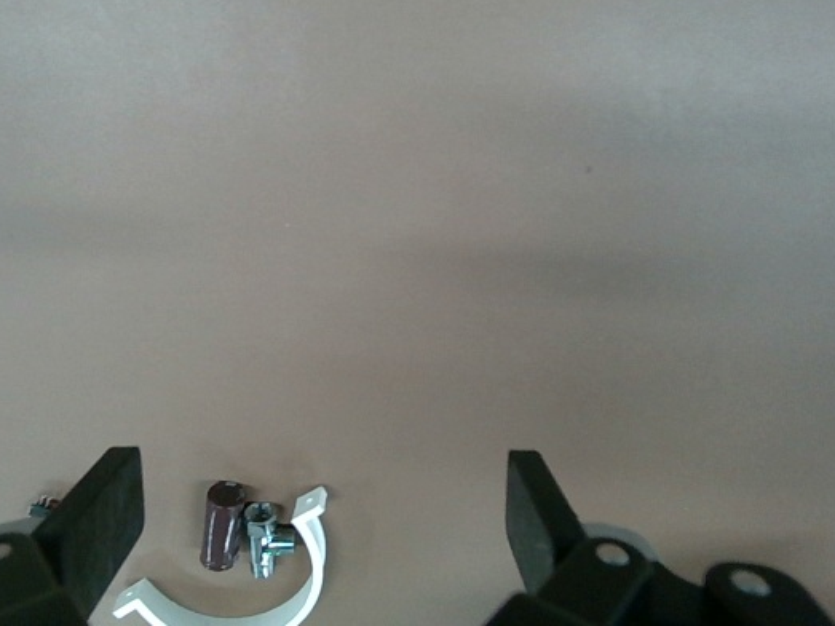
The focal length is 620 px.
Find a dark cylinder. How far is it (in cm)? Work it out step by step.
Location: (224, 502)
Opposite edges: (218, 571), (227, 480)
Apparent size = sqrt((227 - 218)^2 + (571 - 480)^2) = 91 px
True size ≈ 6.9 cm
Depth = focal length * true size / apparent size = 620 * 6.9 / 91 = 47.0 cm
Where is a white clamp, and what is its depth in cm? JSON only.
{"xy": [142, 601], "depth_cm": 48.7}
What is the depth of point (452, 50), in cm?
39.2
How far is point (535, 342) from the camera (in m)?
0.446
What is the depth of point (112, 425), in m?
0.467
